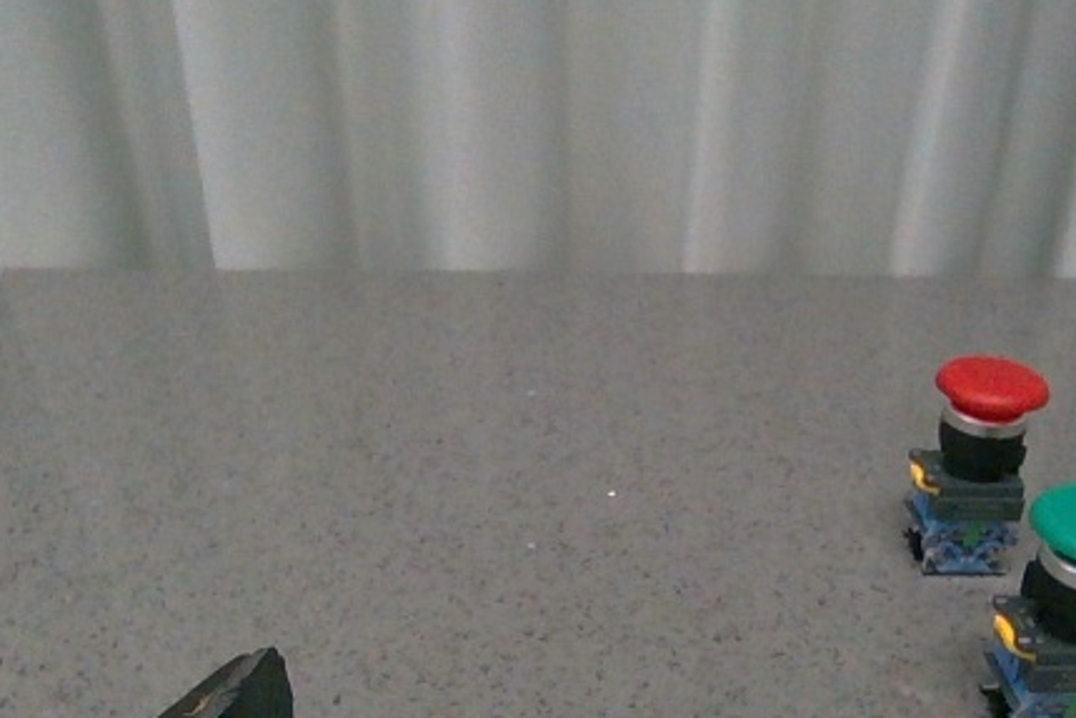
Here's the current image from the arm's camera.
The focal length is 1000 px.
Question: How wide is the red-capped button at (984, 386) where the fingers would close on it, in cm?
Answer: 3.6 centimetres, roughly.

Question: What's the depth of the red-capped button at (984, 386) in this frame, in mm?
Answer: Approximately 345 millimetres.

